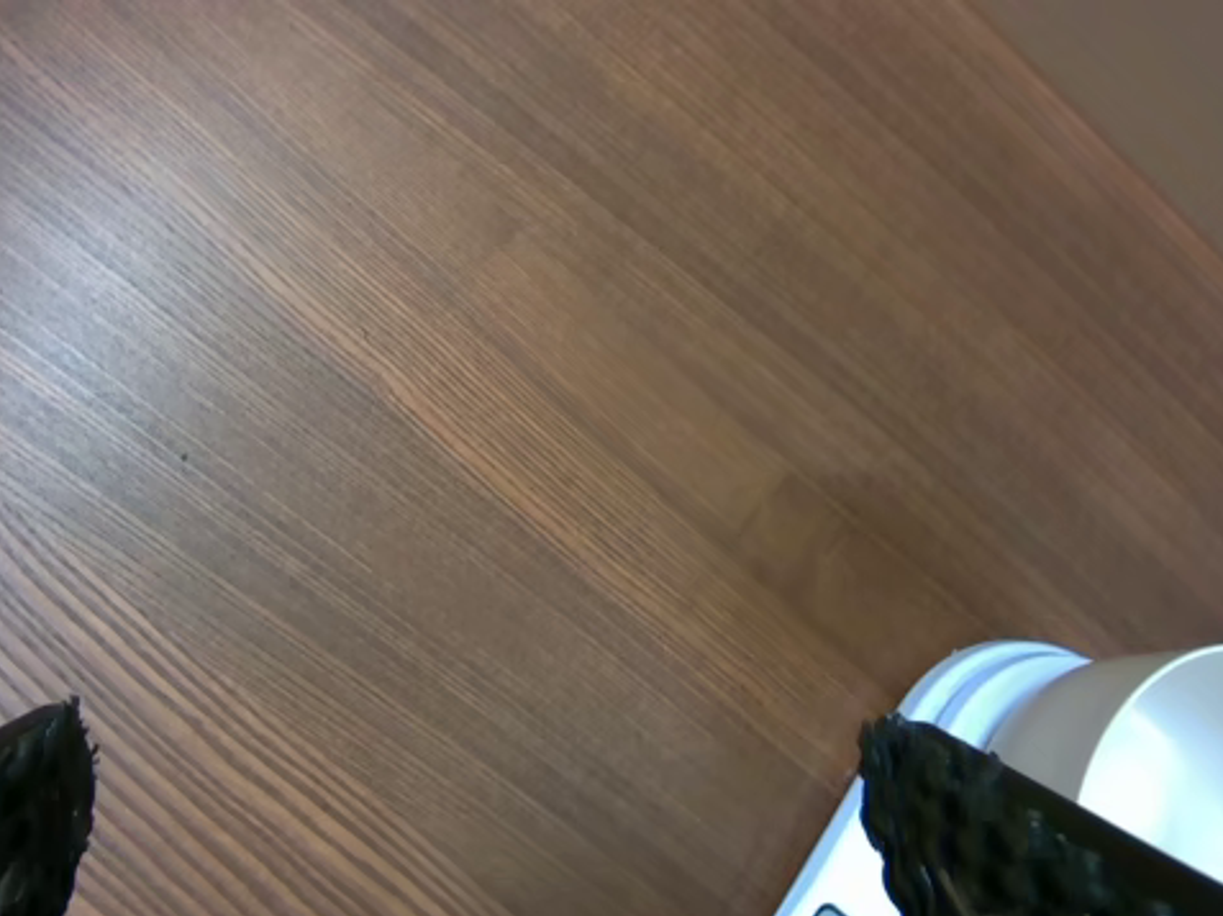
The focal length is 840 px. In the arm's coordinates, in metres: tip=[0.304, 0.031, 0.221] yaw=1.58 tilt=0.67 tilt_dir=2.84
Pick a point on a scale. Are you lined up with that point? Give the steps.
Scale: pixel (993, 676)
Spot straight below the gripper: (350, 653)
Error right in the image ≈ 0.268 m
Error up in the image ≈ -0.010 m
Image right, in the arm's axes = (cos(yaw), sin(yaw)) = (cos(1.58), sin(1.58)) = (-0.009, 1.000)
Image up, in the arm's axes = (-sin(yaw), cos(yaw)) = (-1.000, -0.009)
Move = error right × image right + error up × image up = 0.268 × (-0.009, 1.000) + (-0.010) × (-1.000, -0.009) = (0.008, 0.268) m
New position = tip + move = (0.304, 0.031) + (0.008, 0.268) = (0.312, 0.299) m
Length of the move = √(0.008² + 0.268²) = 0.268 m
Lined up (within 0.02 m)? 0.268 ≥ 0.02, so no
